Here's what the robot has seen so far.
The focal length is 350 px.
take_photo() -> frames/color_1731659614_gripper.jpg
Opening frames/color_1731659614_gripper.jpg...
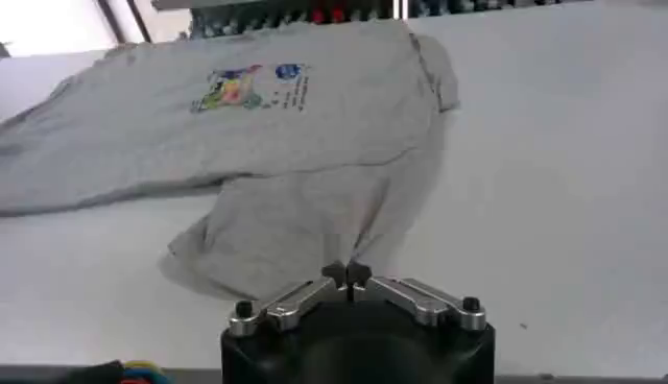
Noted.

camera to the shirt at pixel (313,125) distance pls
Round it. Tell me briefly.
Approximately 38 centimeters.
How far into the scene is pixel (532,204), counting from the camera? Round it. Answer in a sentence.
That's 26 centimeters.
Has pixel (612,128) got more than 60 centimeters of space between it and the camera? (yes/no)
no
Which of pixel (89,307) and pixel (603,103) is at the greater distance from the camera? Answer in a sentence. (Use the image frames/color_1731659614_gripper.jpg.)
Pixel (603,103) is deeper.
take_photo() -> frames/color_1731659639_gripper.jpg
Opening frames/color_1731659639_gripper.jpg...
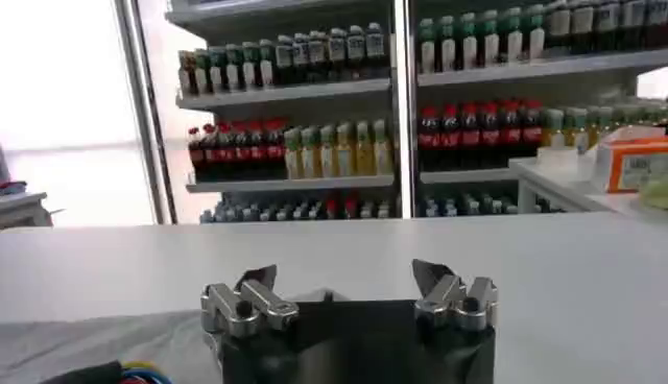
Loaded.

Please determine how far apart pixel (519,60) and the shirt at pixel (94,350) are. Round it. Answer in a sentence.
The distance is about 139 centimeters.
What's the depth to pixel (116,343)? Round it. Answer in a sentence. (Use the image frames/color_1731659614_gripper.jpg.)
That's 23 centimeters.
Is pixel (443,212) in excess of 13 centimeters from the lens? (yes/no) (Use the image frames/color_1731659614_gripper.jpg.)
yes
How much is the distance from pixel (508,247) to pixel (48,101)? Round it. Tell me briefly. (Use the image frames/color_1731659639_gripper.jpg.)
Around 291 centimeters.
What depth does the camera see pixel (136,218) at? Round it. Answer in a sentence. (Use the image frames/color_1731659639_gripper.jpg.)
It's about 236 centimeters away.
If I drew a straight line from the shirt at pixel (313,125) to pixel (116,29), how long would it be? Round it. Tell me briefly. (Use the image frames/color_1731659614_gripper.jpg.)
Estimated: 222 centimeters.
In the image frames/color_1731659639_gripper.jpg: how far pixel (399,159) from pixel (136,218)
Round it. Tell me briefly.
Best guess: 200 centimeters.
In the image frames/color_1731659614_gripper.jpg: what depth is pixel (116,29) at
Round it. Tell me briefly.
Close to 198 centimeters.
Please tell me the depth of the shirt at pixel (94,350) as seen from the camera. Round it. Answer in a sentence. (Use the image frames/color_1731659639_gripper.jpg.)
It's 31 centimeters away.
